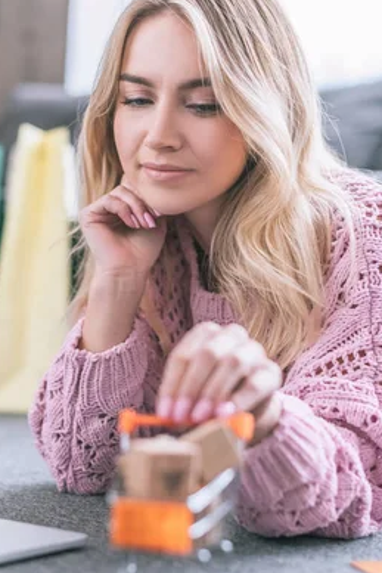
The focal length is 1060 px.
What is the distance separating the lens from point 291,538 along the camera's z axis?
970 millimetres

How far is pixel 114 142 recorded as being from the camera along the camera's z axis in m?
1.23

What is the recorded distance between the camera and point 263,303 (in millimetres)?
1117

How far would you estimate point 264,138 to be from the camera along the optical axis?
1060 mm

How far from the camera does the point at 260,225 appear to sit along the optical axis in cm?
110

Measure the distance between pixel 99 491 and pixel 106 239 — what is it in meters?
0.29

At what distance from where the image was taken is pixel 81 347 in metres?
1.14

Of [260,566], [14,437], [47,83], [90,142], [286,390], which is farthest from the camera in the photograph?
[47,83]

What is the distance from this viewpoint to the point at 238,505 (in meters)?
0.91

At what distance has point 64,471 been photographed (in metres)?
1.18

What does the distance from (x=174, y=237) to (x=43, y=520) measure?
38cm

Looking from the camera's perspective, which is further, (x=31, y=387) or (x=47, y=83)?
(x=47, y=83)

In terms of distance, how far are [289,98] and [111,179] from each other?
236 millimetres

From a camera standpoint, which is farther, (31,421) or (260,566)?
(31,421)

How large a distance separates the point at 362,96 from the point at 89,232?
1316mm

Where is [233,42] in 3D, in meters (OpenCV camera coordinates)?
(0.04, -0.25, 1.07)

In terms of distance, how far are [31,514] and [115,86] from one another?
46 centimetres

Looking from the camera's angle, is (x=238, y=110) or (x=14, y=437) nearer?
(x=238, y=110)

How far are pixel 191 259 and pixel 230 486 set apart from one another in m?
0.46

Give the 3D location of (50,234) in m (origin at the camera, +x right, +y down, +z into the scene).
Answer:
(-0.31, -0.12, 2.34)

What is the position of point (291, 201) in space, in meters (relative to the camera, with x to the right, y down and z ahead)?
(0.10, -0.09, 1.10)

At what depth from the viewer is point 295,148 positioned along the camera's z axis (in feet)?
3.73

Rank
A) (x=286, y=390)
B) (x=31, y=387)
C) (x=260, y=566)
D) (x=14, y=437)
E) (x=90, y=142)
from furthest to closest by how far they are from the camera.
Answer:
(x=31, y=387) → (x=14, y=437) → (x=90, y=142) → (x=286, y=390) → (x=260, y=566)
